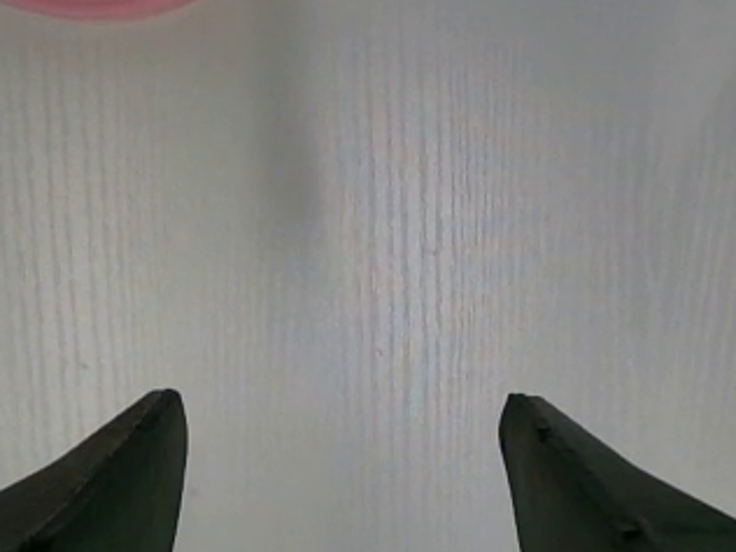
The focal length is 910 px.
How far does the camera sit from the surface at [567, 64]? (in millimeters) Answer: 269 mm
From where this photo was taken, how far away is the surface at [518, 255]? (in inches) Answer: 11.1 in
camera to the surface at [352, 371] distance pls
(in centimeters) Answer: 28.5 cm
